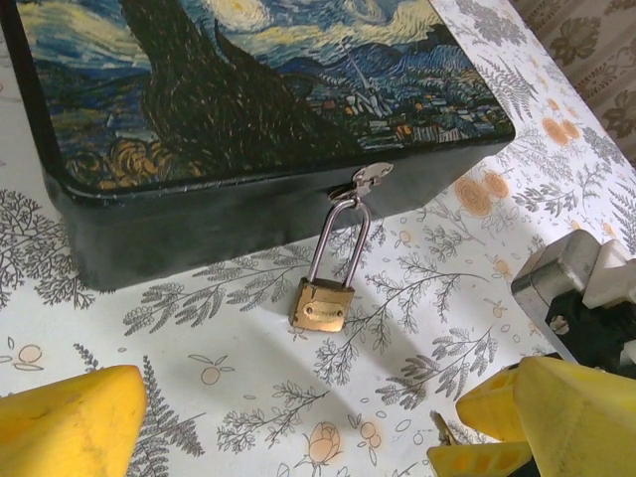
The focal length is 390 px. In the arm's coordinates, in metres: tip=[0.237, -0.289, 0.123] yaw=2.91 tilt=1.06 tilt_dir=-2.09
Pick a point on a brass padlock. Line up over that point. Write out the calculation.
Brass padlock: at (320, 303)
Spot straight below the gripper: (225, 422)
Gap right in the image: about 0.037 m
Gap up in the image: about 0.056 m
Image right, in the arm's axes = (cos(yaw), sin(yaw)) = (cos(2.91), sin(2.91)) = (-0.973, 0.230)
Image up, in the arm's axes = (-sin(yaw), cos(yaw)) = (-0.230, -0.973)
Move = gap right * image right + gap up * image up = 0.037 * (-0.973, 0.230) + 0.056 * (-0.230, -0.973) = (-0.049, -0.046) m
Goal = tip + move = (0.237, -0.289) + (-0.049, -0.046) = (0.188, -0.335) m
Length of the move = sqrt((-0.049)^2 + (-0.046)^2) = 0.067 m
Lined up before the move (within 0.02 m)? 0.067 >= 0.02, so no
